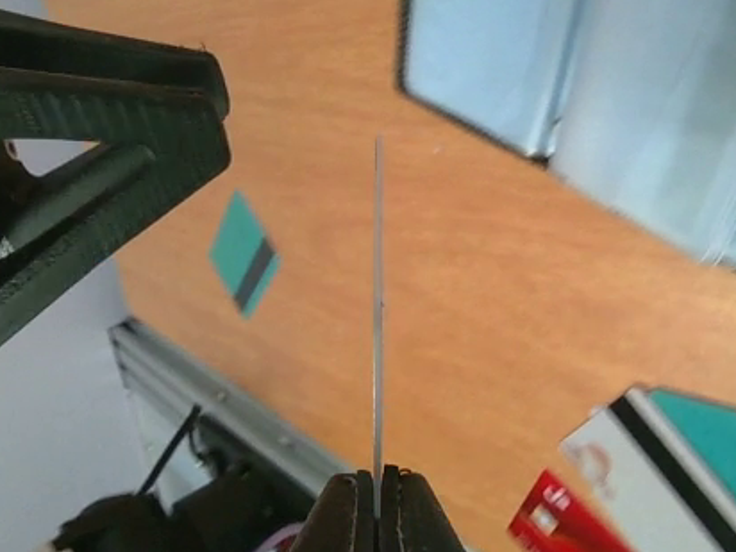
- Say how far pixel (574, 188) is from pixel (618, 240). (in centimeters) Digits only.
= 2.2
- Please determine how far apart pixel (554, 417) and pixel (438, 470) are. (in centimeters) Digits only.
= 9.5
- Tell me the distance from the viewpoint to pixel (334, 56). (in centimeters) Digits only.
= 29.5
